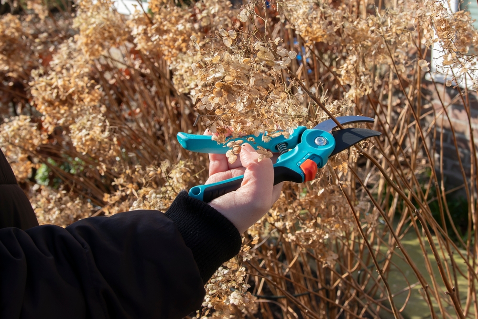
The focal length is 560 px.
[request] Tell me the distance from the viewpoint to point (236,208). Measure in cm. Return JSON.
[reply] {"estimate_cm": 55.1}
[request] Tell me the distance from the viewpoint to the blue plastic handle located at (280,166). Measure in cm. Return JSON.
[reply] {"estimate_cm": 60.6}
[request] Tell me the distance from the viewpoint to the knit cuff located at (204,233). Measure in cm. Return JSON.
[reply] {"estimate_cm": 53.3}
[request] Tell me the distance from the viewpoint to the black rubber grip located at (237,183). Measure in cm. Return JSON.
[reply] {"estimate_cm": 59.1}
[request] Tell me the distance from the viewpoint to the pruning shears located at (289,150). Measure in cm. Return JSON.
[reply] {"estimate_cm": 64.6}
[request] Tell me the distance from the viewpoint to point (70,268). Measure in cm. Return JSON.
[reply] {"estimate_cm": 49.3}
